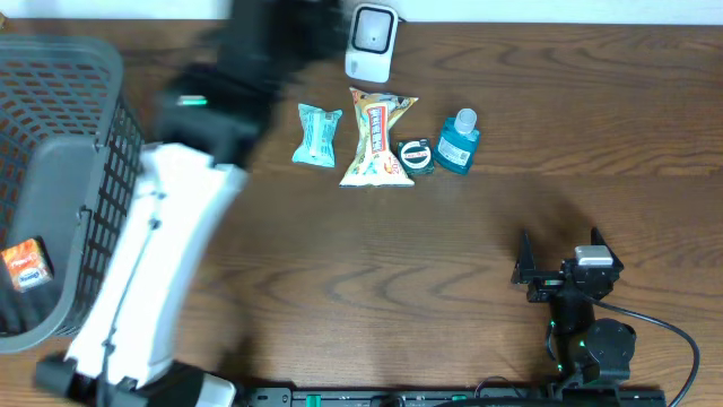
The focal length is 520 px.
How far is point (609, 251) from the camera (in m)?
0.717
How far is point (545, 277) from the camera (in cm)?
69.8
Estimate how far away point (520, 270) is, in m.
0.708
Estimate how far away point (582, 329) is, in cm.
61.9
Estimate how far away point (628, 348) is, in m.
0.591
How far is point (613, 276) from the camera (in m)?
0.714
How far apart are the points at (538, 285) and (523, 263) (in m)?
0.034
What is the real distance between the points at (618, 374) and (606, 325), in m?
0.056
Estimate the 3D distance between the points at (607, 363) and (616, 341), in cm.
2.8
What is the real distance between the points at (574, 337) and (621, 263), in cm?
13.8
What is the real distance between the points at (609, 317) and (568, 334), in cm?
8.0
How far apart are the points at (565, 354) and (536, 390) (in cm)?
8.3
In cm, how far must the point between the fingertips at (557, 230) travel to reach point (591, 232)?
4.8
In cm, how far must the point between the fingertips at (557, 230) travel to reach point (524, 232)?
5.1
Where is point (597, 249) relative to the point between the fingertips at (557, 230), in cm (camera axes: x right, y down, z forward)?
5.5, 2.8, -0.9
